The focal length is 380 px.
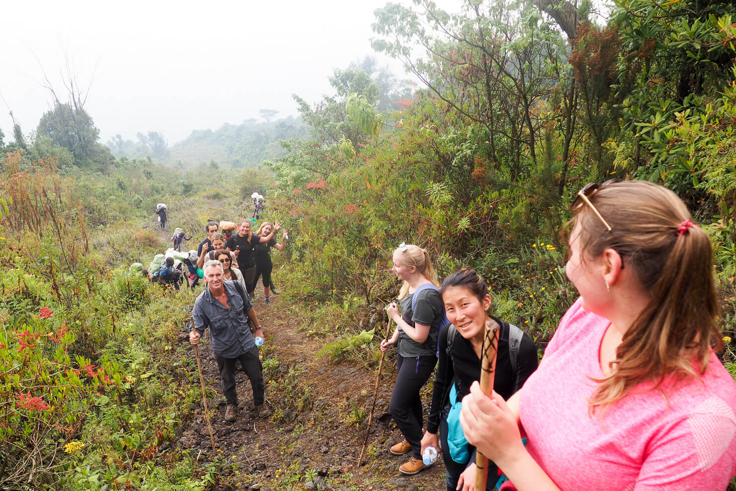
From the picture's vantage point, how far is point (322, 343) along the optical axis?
6023 millimetres

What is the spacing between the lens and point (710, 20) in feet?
10.2

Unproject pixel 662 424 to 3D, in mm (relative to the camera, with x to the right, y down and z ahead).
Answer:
(586, 355, 766)

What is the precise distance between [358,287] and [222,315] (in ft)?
9.49

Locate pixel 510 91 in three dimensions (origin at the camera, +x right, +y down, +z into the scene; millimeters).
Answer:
(2101, -2274, 5672)

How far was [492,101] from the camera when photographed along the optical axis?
238 inches

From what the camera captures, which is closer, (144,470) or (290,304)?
(144,470)

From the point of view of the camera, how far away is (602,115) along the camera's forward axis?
4227mm

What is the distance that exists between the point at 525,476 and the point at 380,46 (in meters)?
6.37

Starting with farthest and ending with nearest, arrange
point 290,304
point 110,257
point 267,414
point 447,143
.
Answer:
point 110,257 → point 290,304 → point 447,143 → point 267,414

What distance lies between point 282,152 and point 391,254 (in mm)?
43734

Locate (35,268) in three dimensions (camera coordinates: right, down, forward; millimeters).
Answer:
(-6104, 429, 7051)

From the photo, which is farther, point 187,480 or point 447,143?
point 447,143

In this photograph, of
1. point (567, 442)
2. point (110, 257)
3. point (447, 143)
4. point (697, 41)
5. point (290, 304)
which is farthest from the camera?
point (110, 257)

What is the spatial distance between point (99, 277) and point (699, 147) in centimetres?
1062

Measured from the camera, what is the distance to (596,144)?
425 centimetres

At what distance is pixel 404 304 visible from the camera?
311 centimetres

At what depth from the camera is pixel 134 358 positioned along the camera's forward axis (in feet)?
19.0

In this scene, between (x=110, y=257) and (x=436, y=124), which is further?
(x=110, y=257)

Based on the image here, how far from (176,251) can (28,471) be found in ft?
24.6

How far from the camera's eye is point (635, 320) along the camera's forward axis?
866 millimetres

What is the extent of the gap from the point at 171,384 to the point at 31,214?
4493 mm

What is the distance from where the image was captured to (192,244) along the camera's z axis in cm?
1452
